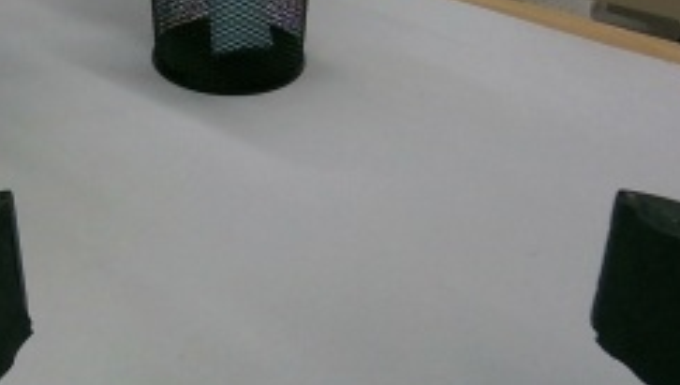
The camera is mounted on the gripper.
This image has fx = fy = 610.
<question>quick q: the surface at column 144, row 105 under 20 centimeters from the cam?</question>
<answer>No</answer>
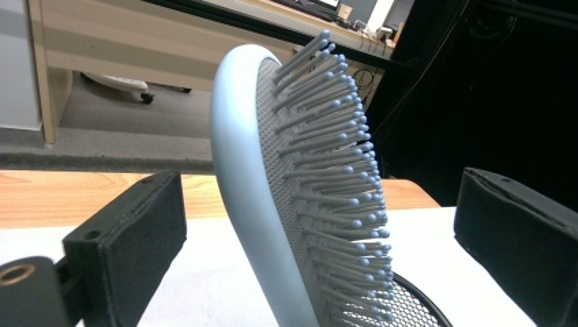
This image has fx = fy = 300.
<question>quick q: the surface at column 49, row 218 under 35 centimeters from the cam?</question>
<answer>Yes</answer>
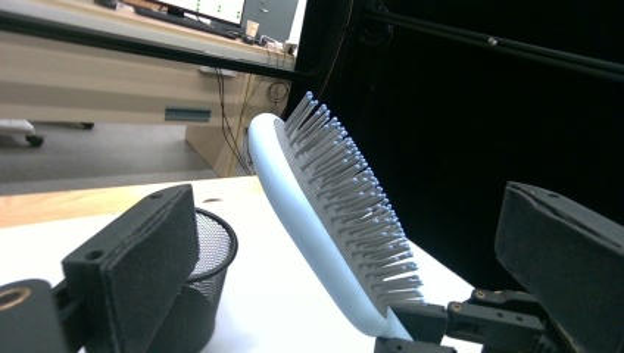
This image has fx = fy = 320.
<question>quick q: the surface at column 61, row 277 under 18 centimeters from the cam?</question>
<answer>No</answer>
